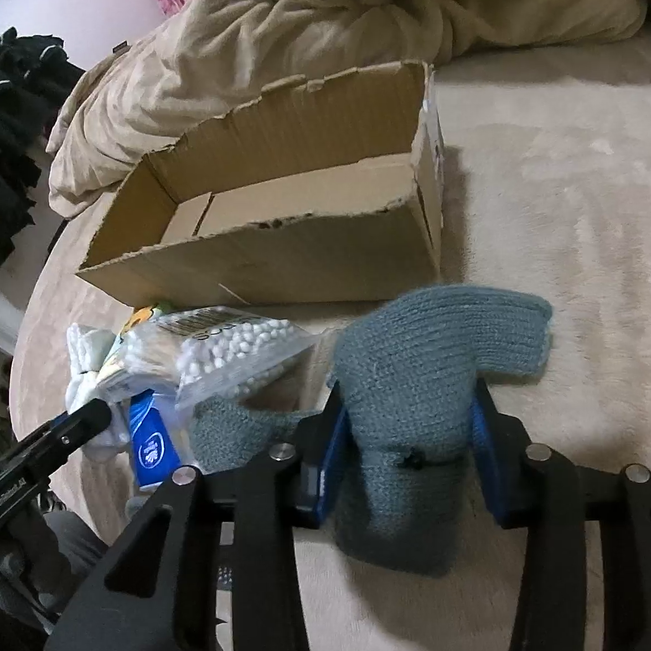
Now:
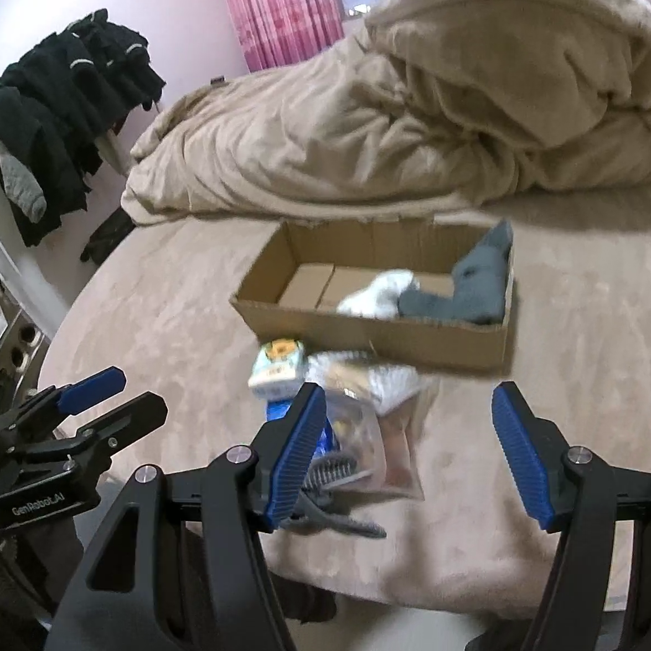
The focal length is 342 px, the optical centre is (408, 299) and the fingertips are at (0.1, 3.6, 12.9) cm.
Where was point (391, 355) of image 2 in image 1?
[265, 301]
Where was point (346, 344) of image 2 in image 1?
[204, 295]
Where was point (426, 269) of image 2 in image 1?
[323, 164]
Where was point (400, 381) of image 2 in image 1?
[247, 346]
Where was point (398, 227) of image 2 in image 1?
[264, 109]
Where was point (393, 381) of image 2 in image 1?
[229, 350]
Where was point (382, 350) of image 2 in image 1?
[250, 294]
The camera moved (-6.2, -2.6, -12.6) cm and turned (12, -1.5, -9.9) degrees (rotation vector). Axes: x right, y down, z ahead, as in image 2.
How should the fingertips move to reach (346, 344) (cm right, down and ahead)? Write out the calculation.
Same point in image 1: (204, 295)
Lens distortion: too large to triangulate
Depth by eye ≈ 30.0 cm
Right of the camera = (x - centre x) · depth / focal length = (346 - 408) · 30.0 / 342 = -5.4 cm
Down from the camera = (y - centre y) · depth / focal length = (344 - 299) · 30.0 / 342 = 3.9 cm
Offset = (right, down, depth) - fingertips = (-5.4, 3.9, 30.0) - (0.1, 3.6, 12.9) = (-5.5, 0.3, 17.1) cm
Between the fingers? no
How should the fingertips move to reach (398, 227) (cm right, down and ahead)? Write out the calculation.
Same point in image 1: (264, 109)
Lens distortion: too large to triangulate
Depth by eye ≈ 34.3 cm
Right of the camera = (x - centre x) · depth / focal length = (398 - 408) · 34.3 / 342 = -1.0 cm
Down from the camera = (y - centre y) · depth / focal length = (227 - 299) · 34.3 / 342 = -7.2 cm
Offset = (right, down, depth) - fingertips = (-1.0, -7.2, 34.3) - (0.1, 3.6, 12.9) = (-1.1, -10.8, 21.4) cm
Between the fingers? no
